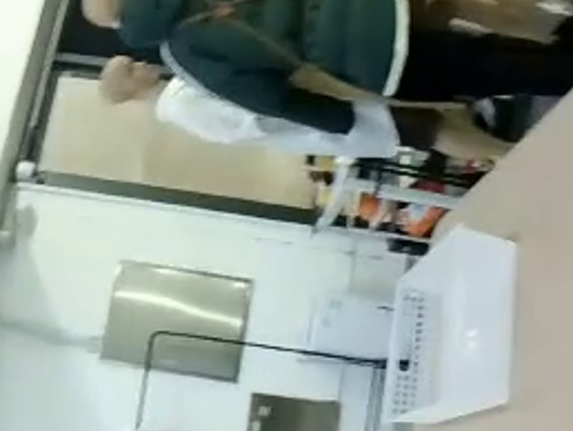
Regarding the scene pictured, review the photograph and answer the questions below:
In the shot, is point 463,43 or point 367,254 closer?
point 463,43

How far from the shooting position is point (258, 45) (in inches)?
82.55

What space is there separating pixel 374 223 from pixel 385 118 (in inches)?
48.63

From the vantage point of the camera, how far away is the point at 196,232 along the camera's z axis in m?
4.39

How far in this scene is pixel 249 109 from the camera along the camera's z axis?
86.39 inches

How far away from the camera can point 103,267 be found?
424.9 cm

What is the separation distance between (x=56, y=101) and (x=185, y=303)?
144.5 centimetres

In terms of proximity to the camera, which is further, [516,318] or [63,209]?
[63,209]

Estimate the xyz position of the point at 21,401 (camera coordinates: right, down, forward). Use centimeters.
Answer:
(-137.7, 95.0, 395.9)

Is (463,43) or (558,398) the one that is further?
(463,43)

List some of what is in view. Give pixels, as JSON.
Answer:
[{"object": "basket", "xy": [451, 323]}]

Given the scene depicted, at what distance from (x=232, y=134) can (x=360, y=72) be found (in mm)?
510

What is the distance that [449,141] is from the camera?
264.0cm

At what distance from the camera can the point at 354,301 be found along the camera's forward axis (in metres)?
4.28

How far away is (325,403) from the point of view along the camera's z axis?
4180 mm

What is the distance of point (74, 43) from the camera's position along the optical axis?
15.445 feet

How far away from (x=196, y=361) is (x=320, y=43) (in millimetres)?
2466

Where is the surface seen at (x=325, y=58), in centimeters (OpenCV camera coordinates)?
(10.5, -41.3, 210.4)
